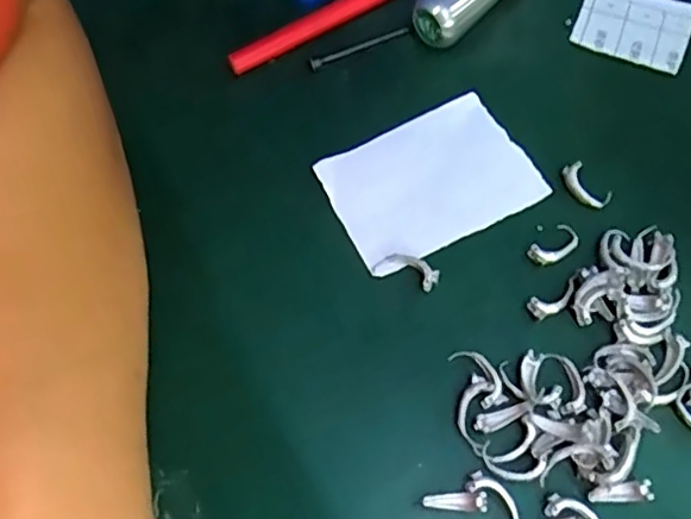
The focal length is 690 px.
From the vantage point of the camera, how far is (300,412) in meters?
0.24

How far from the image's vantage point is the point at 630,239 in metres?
0.25

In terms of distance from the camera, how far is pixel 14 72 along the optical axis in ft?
0.64

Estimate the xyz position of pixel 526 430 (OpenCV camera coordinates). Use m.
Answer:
(0.060, 0.056, 0.227)

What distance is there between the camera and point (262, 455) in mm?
234

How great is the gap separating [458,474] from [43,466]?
4.95 inches

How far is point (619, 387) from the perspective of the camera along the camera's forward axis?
0.23 metres

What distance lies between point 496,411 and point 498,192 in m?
0.08

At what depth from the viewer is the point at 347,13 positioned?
0.29 metres

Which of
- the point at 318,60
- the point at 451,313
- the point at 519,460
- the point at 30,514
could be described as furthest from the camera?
the point at 318,60

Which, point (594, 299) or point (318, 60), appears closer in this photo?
point (594, 299)

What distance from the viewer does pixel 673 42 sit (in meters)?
0.29

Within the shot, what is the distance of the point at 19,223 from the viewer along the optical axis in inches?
7.77

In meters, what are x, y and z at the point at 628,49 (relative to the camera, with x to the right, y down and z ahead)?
(0.118, -0.087, 0.287)

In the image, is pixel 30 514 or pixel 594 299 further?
pixel 594 299

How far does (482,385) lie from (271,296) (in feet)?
0.27

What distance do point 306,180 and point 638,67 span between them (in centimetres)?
14.6

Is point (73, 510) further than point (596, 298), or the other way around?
point (596, 298)

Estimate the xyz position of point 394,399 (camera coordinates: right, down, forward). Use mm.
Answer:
(17, 48, 238)

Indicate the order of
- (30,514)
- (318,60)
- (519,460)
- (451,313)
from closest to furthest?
(30,514), (519,460), (451,313), (318,60)

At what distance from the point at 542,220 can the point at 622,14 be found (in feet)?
0.34

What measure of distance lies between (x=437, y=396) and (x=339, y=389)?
34mm

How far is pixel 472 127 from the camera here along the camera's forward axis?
0.897 feet
